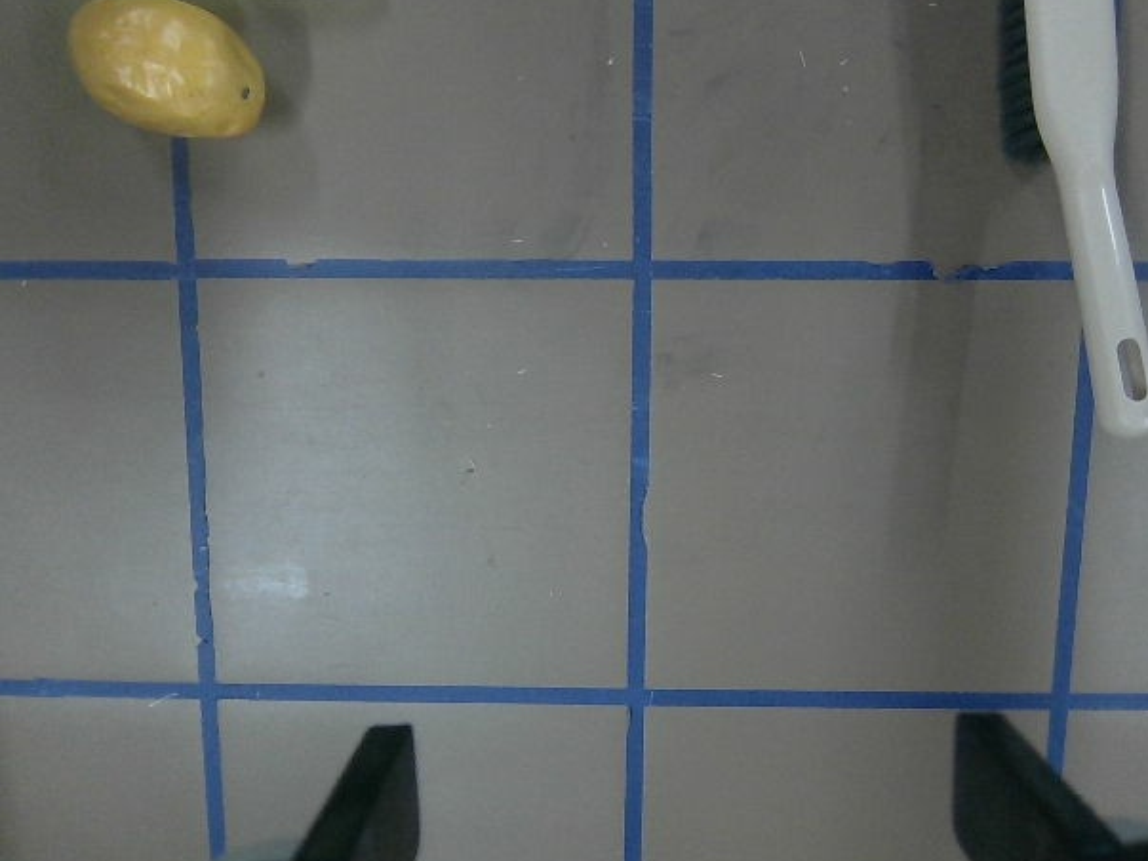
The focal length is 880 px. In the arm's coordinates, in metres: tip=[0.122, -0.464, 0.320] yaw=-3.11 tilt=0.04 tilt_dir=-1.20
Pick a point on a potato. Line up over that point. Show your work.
Potato: at (166, 65)
Where the gripper would land: (648, 485)
Offset right in the picture ~ -0.218 m
Offset up in the picture ~ 0.208 m
Picture right, in the arm's axes = (cos(yaw), sin(yaw)) = (cos(-3.11), sin(-3.11)) = (-1.000, -0.032)
Picture up, in the arm's axes = (-sin(yaw), cos(yaw)) = (0.032, -1.000)
Move = offset right * picture right + offset up * picture up = -0.218 * (-1.000, -0.032) + 0.208 * (0.032, -1.000) = (0.225, -0.201) m
Goal = tip + move = (0.122, -0.464) + (0.225, -0.201) = (0.347, -0.665) m
Distance to move = sqrt(0.225**2 + (-0.201)**2) = 0.302 m
Lined up to begin with (within 0.02 m)? 0.302 >= 0.02, so no
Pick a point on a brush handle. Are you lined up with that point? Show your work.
Brush handle: at (1105, 246)
Where the gripper would land: (648, 485)
Offset right in the picture ~ 0.205 m
Offset up in the picture ~ 0.115 m
Picture right, in the arm's axes = (cos(yaw), sin(yaw)) = (cos(-3.11), sin(-3.11)) = (-1.000, -0.032)
Picture up, in the arm's axes = (-sin(yaw), cos(yaw)) = (0.032, -1.000)
Move = offset right * picture right + offset up * picture up = 0.205 * (-1.000, -0.032) + 0.115 * (0.032, -1.000) = (-0.201, -0.122) m
Goal = tip + move = (0.122, -0.464) + (-0.201, -0.122) = (-0.079, -0.586) m
Distance to move = sqrt((-0.201)**2 + (-0.122)**2) = 0.235 m
Lined up (within 0.02 m)? 0.235 >= 0.02, so no
